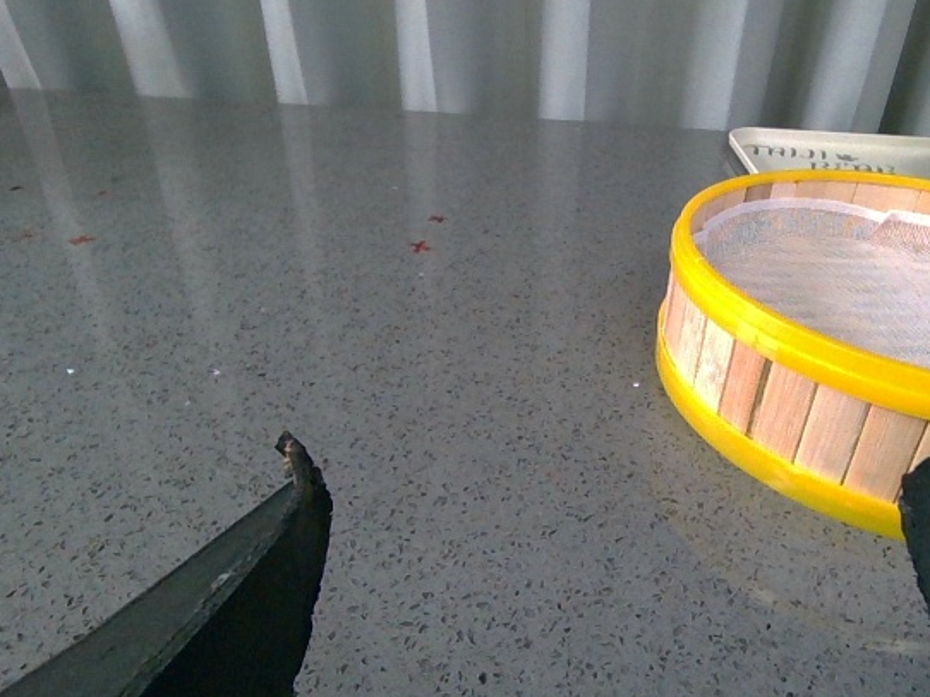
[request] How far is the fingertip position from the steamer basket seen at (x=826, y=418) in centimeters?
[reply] 16.1
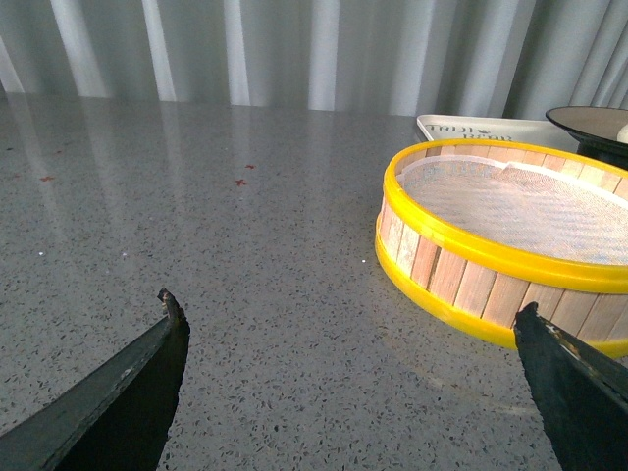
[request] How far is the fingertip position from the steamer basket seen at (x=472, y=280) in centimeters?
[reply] 16.2
